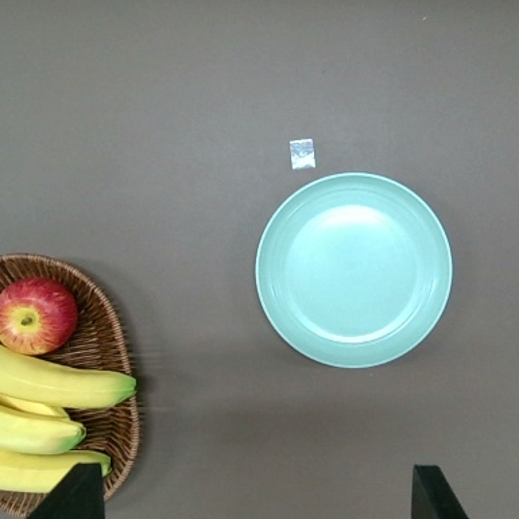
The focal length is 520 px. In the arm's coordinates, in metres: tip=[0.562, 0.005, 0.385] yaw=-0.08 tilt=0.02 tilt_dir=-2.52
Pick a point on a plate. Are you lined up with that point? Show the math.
Plate: at (355, 268)
Spot straight below the gripper: (289, 301)
Gap right in the image: about 0.069 m
Gap up in the image: about 0.032 m
Image right, in the arm's axes = (cos(yaw), sin(yaw)) = (cos(-0.08), sin(-0.08)) = (0.997, -0.080)
Image up, in the arm's axes = (-sin(yaw), cos(yaw)) = (0.080, 0.997)
Move = gap right * image right + gap up * image up = 0.069 * (0.997, -0.080) + 0.032 * (0.080, 0.997) = (0.071, 0.026) m
Goal = tip + move = (0.562, 0.005) + (0.071, 0.026) = (0.633, 0.031) m
Length of the move = sqrt(0.071^2 + 0.026^2) = 0.076 m
Lined up (within 0.02 m)? 0.076 >= 0.02, so no
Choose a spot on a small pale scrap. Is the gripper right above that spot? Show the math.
Small pale scrap: at (302, 153)
Spot straight below the gripper: (289, 301)
Gap right in the image: about 0.017 m
Gap up in the image: about 0.152 m
Image right, in the arm's axes = (cos(yaw), sin(yaw)) = (cos(-0.08), sin(-0.08)) = (0.997, -0.080)
Image up, in the arm's axes = (-sin(yaw), cos(yaw)) = (0.080, 0.997)
Move = gap right * image right + gap up * image up = 0.017 * (0.997, -0.080) + 0.152 * (0.080, 0.997) = (0.029, 0.150) m
Goal = tip + move = (0.562, 0.005) + (0.029, 0.150) = (0.591, 0.155) m
Length of the move = sqrt(0.029^2 + 0.150^2) = 0.153 m
Lined up (within 0.02 m)? 0.153 >= 0.02, so no
